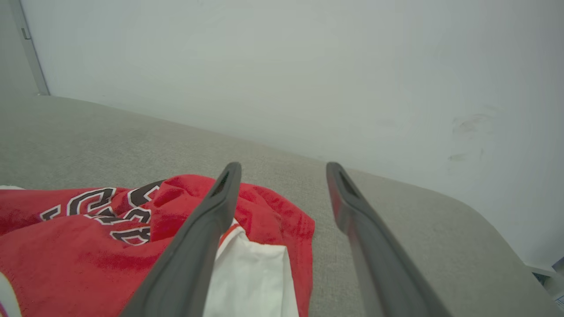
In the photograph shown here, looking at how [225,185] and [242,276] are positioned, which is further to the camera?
[242,276]

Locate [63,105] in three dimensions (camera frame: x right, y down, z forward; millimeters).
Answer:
(-486, -113, 457)

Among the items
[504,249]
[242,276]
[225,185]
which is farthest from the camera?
[504,249]

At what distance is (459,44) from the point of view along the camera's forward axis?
1.504ft

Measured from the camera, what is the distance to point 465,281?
0.814ft

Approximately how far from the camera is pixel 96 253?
161mm

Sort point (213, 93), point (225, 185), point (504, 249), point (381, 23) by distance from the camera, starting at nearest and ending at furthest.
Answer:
point (225, 185)
point (504, 249)
point (381, 23)
point (213, 93)

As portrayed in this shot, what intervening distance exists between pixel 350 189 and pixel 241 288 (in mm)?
134

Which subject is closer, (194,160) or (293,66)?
(194,160)

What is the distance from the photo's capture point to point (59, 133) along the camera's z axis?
1.155 ft

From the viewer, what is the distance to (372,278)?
61 mm

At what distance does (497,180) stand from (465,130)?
19.4cm

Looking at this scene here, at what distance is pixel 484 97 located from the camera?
19.41 inches

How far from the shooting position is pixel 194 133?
44.5 cm

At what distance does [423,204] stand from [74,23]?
103.2 centimetres

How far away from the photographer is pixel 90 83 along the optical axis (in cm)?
69.1

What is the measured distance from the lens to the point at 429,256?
0.890ft

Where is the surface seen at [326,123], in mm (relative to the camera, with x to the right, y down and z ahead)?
(128, -93, 595)

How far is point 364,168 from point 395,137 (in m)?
0.122

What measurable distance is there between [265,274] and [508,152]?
719 millimetres

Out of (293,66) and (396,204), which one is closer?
(396,204)

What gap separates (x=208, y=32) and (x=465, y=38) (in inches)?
23.98

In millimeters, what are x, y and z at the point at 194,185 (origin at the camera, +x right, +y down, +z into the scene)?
(-89, 30, 220)
